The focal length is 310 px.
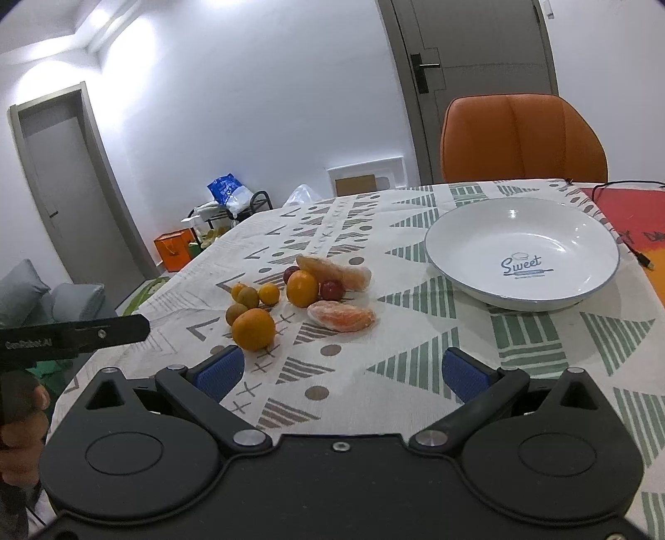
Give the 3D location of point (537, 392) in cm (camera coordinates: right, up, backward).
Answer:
(5.7, -3.4, -7.2)

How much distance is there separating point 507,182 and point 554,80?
1380 mm

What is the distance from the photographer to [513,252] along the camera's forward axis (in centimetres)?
30.4

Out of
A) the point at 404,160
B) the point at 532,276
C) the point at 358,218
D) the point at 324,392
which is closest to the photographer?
the point at 324,392

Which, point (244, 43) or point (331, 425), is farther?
point (244, 43)

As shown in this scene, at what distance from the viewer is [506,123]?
660 millimetres

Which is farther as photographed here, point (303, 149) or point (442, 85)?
point (303, 149)

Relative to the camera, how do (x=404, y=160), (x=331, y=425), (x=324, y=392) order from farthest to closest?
(x=404, y=160) > (x=324, y=392) > (x=331, y=425)

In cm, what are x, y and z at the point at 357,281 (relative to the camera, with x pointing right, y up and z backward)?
(1.5, -0.6, -30.6)

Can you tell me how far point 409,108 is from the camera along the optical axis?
1.492 m

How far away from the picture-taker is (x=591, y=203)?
0.319 meters

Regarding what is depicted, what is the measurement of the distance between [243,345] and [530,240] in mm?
332

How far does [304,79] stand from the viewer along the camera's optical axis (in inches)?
60.33

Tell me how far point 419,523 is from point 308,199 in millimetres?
1801

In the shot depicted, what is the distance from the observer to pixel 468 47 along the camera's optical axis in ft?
3.935

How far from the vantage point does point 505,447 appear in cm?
4.9

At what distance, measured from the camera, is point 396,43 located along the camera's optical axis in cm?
129.7

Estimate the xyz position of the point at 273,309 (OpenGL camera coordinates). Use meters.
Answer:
(-0.076, -0.039, -0.340)

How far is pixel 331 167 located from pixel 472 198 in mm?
1489

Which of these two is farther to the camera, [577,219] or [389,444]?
[577,219]

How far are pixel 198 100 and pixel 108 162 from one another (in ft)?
3.641

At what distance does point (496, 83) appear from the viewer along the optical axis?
1268mm

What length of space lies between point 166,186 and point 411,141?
6.376ft
